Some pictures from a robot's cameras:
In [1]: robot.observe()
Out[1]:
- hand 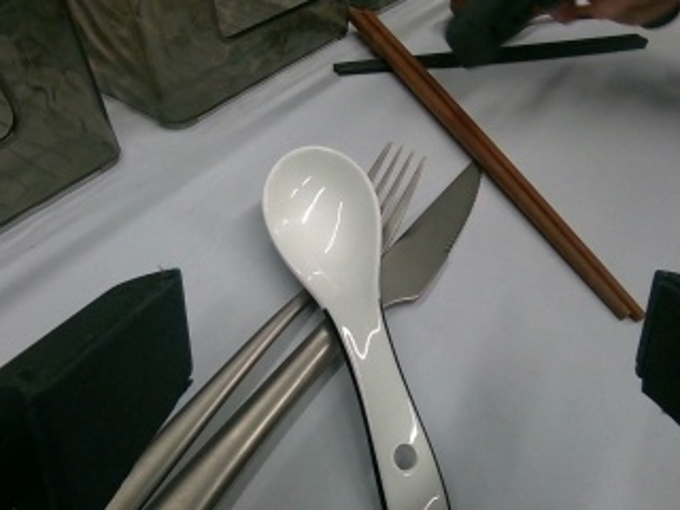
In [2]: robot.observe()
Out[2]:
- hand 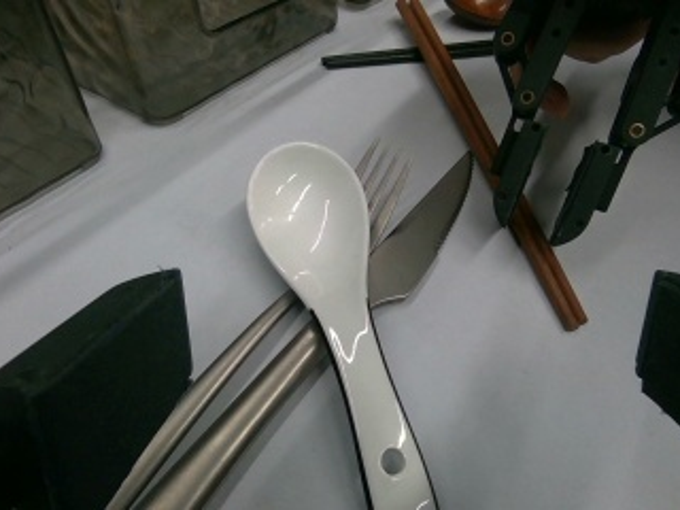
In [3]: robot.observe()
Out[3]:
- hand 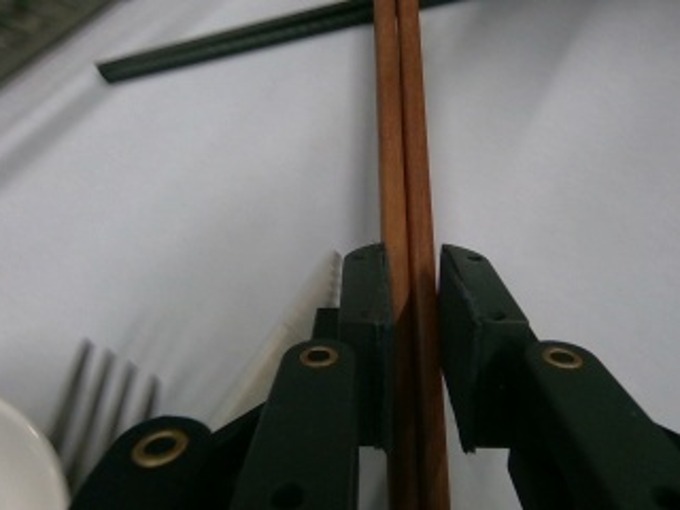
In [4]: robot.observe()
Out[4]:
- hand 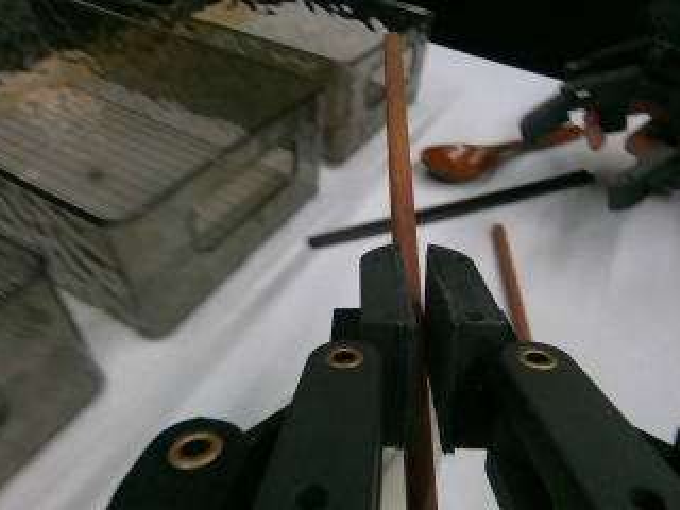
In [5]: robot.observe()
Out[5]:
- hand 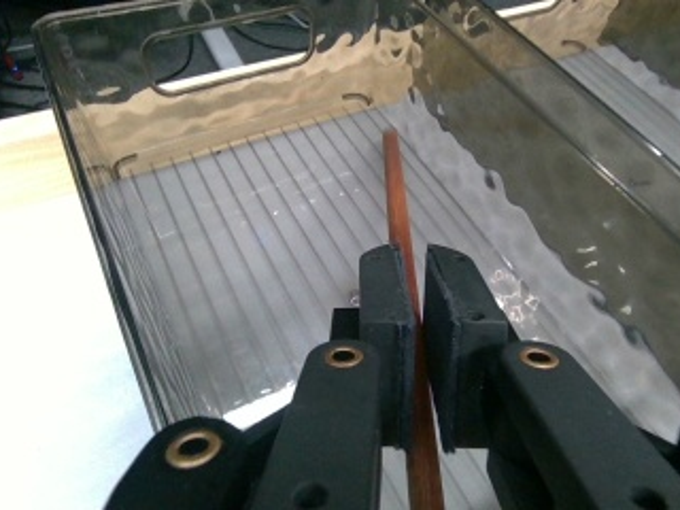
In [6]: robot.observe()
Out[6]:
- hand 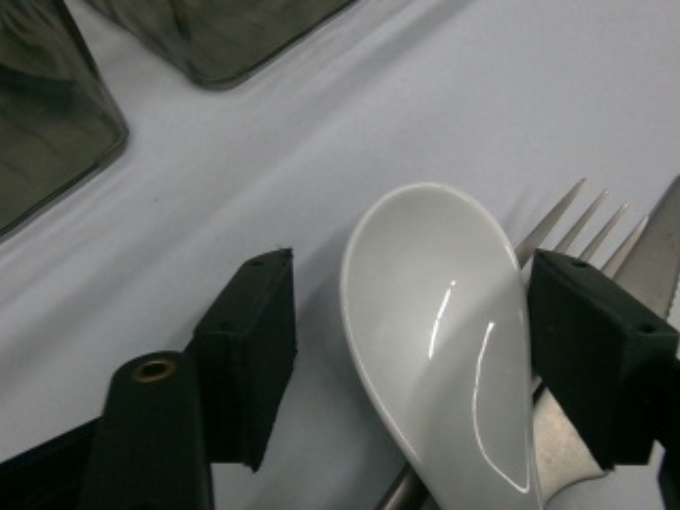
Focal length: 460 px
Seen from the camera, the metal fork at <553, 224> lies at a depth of 12.6 cm.
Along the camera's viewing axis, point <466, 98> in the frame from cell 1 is 26.0 cm out.
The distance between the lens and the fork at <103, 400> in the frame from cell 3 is 11.0 cm.
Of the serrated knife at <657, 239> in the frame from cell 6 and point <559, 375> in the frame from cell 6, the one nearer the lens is point <559, 375> in the frame from cell 6.
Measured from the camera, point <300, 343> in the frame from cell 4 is 23.3 cm away.
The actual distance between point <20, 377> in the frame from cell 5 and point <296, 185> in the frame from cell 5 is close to 14.0 cm.
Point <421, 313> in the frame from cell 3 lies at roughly 9.5 cm from the camera.
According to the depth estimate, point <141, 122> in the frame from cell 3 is 15.1 cm from the camera.
